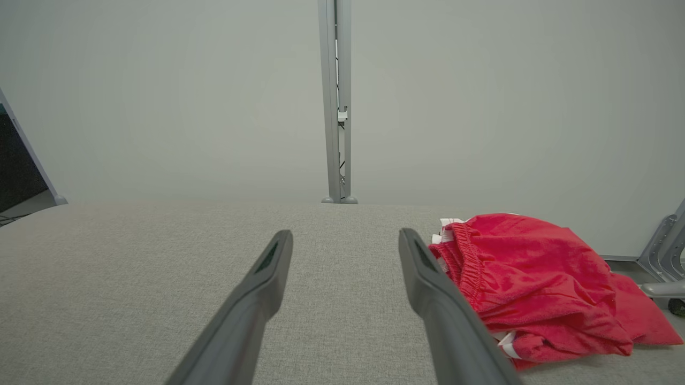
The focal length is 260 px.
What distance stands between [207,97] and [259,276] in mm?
750

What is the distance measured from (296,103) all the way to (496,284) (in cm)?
60.7

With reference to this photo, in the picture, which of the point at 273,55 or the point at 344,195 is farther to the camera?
the point at 344,195

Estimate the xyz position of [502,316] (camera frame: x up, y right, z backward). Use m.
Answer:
(-0.105, 0.139, -0.222)

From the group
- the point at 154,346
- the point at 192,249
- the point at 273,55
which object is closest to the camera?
the point at 154,346

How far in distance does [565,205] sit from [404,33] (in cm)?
64.1

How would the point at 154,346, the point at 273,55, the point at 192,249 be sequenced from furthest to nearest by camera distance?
1. the point at 273,55
2. the point at 192,249
3. the point at 154,346

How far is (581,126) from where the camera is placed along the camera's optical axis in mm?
619

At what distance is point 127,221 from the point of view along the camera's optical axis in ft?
1.47

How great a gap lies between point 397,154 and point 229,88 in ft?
1.57

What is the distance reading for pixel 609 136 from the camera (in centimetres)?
62.0

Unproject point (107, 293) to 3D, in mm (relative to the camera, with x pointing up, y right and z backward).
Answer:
(-113, -267, -291)

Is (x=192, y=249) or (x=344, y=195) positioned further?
(x=344, y=195)

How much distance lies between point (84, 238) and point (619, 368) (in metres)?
0.68

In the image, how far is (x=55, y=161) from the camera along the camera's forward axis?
797 millimetres

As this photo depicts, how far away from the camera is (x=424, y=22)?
0.57 meters

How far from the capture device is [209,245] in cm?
36.7

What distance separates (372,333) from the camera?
0.24m

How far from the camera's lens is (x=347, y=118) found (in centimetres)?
68.9

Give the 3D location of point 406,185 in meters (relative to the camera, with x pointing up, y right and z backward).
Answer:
(0.025, 0.191, -0.754)

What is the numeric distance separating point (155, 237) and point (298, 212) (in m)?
0.22

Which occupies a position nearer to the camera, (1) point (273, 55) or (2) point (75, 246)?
(2) point (75, 246)

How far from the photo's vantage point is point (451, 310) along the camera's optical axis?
69 millimetres
